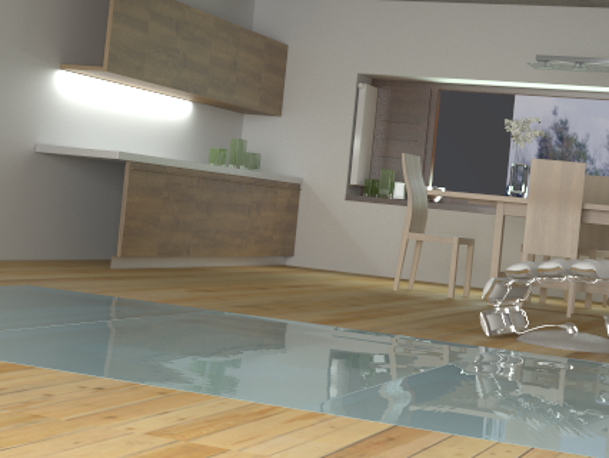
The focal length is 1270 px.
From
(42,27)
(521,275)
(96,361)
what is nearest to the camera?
(96,361)

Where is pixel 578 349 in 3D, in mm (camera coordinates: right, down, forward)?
(1306, 575, 6041)

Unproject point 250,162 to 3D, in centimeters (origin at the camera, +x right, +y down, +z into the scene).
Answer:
(-45, -57, 1075)

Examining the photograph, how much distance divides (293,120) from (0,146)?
3.76m

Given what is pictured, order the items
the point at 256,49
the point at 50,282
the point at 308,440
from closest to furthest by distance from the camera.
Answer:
the point at 308,440 < the point at 50,282 < the point at 256,49

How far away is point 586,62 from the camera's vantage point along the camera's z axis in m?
9.02

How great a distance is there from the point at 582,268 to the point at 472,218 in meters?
4.93

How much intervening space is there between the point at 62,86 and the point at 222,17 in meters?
2.56

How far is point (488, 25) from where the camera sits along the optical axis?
1090 centimetres

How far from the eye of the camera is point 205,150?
1110 cm

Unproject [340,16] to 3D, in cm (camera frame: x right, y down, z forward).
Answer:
(33, -192, 1141)

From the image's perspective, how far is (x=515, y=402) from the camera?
4079 millimetres

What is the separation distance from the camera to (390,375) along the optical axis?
446 centimetres

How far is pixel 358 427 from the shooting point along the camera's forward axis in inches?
132

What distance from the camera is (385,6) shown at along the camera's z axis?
11.3 metres

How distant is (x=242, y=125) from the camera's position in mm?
11751

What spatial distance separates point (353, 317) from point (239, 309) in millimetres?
640

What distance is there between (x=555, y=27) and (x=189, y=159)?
3.31 m

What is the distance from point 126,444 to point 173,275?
582cm

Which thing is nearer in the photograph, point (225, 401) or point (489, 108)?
point (225, 401)

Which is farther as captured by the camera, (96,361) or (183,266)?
(183,266)

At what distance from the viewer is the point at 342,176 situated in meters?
11.4

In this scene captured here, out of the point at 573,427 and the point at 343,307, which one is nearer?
the point at 573,427
